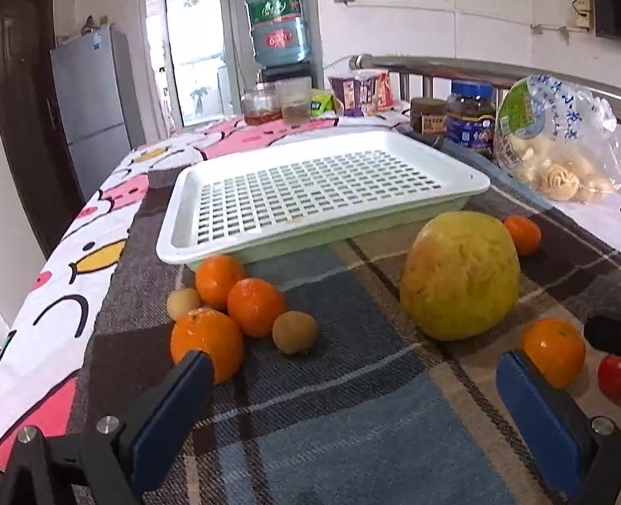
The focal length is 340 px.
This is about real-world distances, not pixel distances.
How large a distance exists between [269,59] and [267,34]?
115 millimetres

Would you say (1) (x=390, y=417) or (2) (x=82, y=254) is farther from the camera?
(2) (x=82, y=254)

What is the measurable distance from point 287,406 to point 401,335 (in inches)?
3.24

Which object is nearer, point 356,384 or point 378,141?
point 356,384

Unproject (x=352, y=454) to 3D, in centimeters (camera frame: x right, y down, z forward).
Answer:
(1.7, 9.6, 14.0)

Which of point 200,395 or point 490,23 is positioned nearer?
point 200,395

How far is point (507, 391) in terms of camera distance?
0.297 feet

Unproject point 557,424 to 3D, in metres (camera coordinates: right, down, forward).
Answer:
(0.059, 0.043, 0.058)

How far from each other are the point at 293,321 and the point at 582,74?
1.820 m

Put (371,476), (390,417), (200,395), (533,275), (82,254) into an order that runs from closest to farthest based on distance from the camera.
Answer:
(200,395) → (371,476) → (390,417) → (533,275) → (82,254)

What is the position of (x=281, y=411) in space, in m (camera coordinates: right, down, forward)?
(-0.017, 0.085, 0.166)

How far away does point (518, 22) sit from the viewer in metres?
1.235

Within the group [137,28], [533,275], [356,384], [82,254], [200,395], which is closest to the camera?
[200,395]

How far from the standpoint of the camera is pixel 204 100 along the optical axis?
9.949 ft

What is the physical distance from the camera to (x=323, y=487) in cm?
12.7

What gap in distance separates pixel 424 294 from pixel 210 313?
12.0cm

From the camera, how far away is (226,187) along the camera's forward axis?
1.406ft

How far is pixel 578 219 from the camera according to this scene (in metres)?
0.281

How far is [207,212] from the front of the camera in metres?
0.371

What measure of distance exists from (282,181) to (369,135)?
16.9cm

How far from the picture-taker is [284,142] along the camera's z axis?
647 millimetres

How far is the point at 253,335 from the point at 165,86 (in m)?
3.379

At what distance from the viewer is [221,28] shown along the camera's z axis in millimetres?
2620
